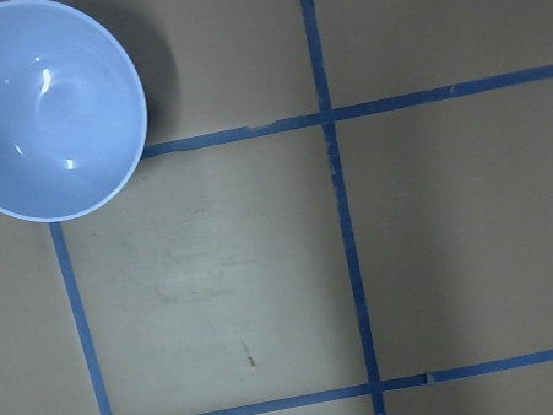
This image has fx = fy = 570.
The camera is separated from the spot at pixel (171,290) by 48 cm.
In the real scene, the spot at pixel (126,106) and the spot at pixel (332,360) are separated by 27 cm, point to point.
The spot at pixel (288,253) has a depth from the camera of 48 cm.
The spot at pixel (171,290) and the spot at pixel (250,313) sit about 7 cm from each other.
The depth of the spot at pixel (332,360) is 49 cm.
